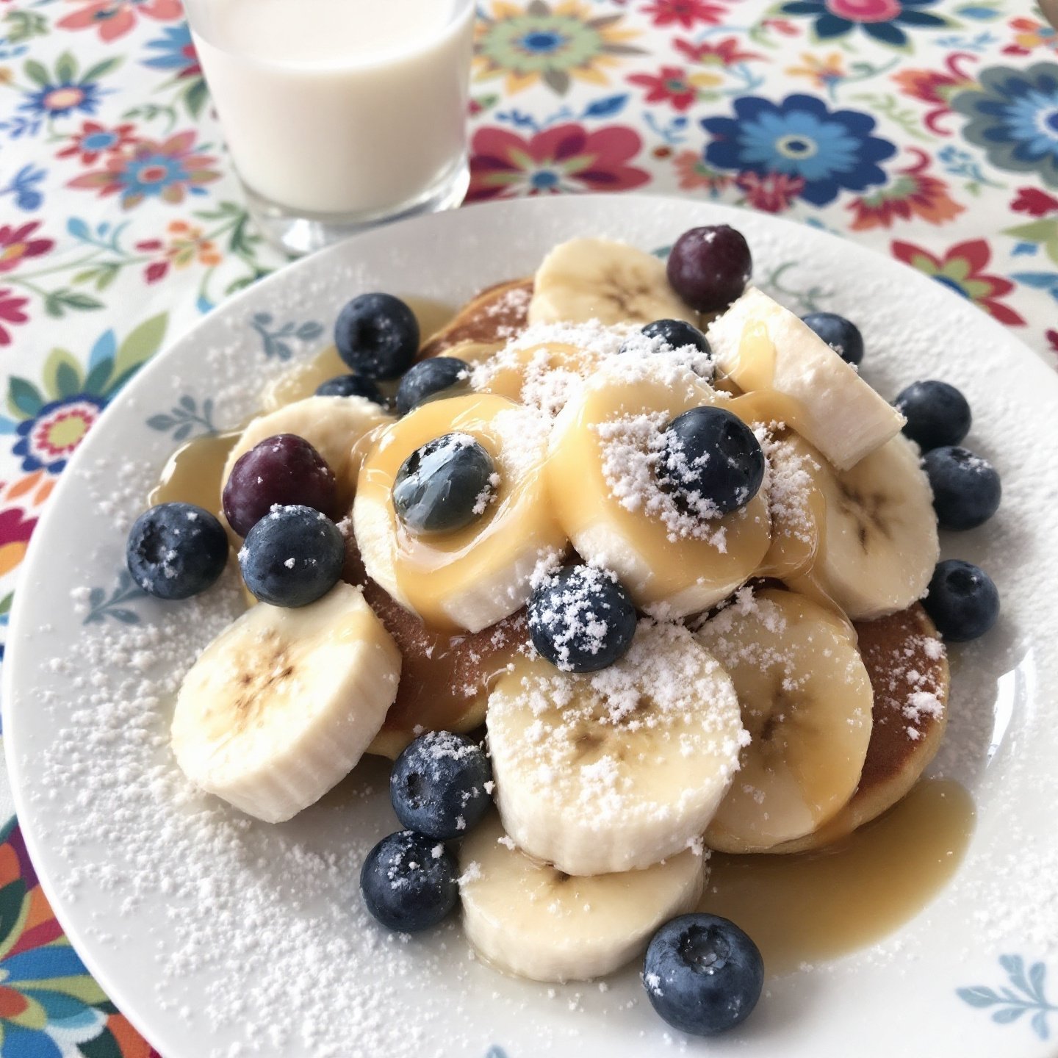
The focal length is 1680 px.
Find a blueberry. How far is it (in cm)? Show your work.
Location: (702, 973)
Edges: (663, 926), (743, 1020)
Span in pixels = √((743 - 663)² + (1020 - 926)²) = 123 px
Actual span ≈ 1.6 cm
Depth = focal length × actual span / span in pixels = 1680 × 1.6 / 123 = 21.9 cm
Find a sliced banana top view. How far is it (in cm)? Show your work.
Location: (635, 494)
Edges: (591, 378), (702, 608)
Span in pixels = √((702 - 591)² + (608 - 378)²) = 255 px
Actual span ≈ 3.5 cm
Depth = focal length × actual span / span in pixels = 1680 × 3.5 / 255 = 23.1 cm
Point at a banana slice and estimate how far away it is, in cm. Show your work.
Location: (789, 718)
Edges: (785, 839), (791, 594)
Span in pixels = √((791 - 785)² + (839 - 594)²) = 245 px
Actual span ≈ 3.4 cm
Depth = focal length × actual span / span in pixels = 1680 × 3.4 / 245 = 23.3 cm
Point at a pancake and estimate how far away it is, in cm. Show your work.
Location: (893, 719)
Edges: (844, 836), (925, 612)
Span in pixels = √((925 - 844)² + (836 - 612)²) = 238 px
Actual span ≈ 3.4 cm
Depth = focal length × actual span / span in pixels = 1680 × 3.4 / 238 = 24.0 cm
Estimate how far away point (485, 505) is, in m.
0.232
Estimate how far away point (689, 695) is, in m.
0.228
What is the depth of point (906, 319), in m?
0.289
